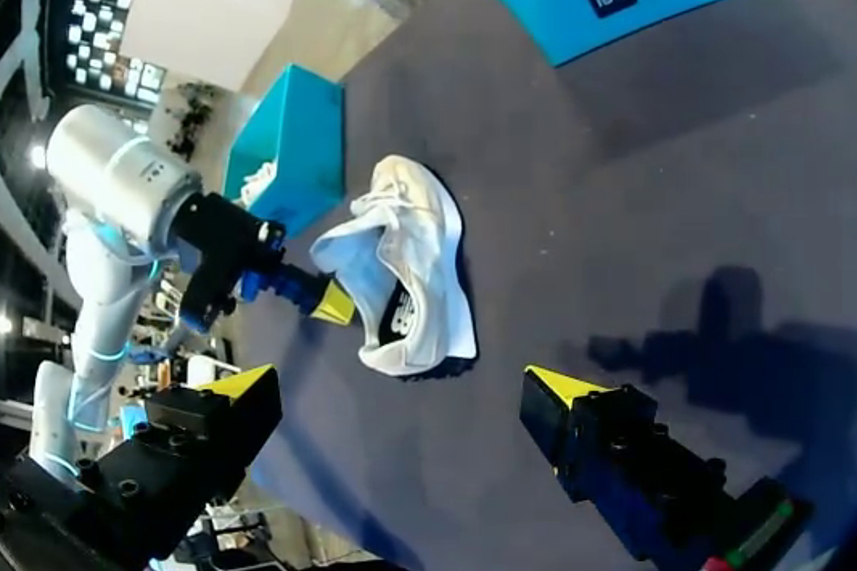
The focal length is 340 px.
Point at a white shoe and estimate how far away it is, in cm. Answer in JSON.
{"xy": [391, 256], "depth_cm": 33.5}
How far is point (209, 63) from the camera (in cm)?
472.8
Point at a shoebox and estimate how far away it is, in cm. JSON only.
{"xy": [291, 131], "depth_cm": 55.9}
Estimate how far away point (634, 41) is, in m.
0.26
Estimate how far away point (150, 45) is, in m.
3.92
